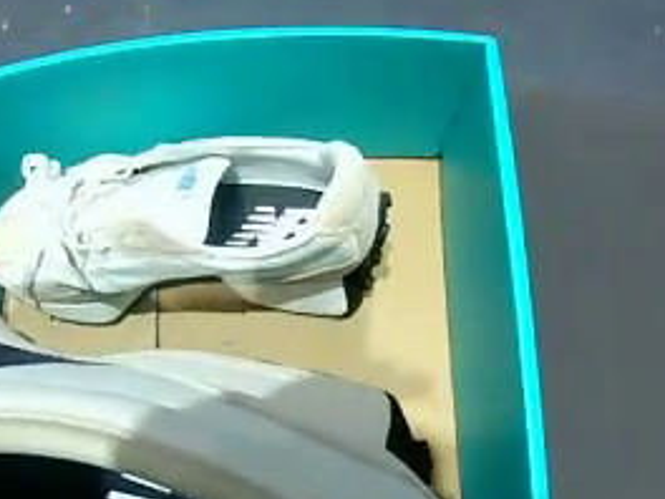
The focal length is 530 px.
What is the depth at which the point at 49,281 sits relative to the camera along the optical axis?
313 millimetres

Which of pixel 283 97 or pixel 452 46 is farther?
pixel 283 97

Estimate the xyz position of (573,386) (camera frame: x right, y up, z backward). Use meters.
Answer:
(0.176, -0.100, -0.355)

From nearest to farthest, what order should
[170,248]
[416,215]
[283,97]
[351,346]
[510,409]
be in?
[510,409] < [170,248] < [283,97] < [351,346] < [416,215]

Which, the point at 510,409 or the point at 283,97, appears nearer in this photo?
the point at 510,409

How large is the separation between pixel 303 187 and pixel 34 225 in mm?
181

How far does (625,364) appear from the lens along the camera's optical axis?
361 mm

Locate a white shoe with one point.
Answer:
[36,444]

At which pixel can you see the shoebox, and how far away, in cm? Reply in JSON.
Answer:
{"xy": [510, 265], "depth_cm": 24.1}

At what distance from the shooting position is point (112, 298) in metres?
0.340

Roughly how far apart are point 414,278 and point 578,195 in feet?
0.533

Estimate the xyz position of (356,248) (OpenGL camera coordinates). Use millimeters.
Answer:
(13, 1, -300)

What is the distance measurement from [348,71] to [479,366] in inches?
7.54

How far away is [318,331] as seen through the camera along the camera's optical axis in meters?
0.364

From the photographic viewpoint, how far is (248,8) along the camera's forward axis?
1.536ft

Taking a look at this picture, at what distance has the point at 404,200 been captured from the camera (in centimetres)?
39.5

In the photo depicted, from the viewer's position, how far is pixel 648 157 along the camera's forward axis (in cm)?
42.6

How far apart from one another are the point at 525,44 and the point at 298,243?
0.333m

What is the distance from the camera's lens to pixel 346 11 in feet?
1.537
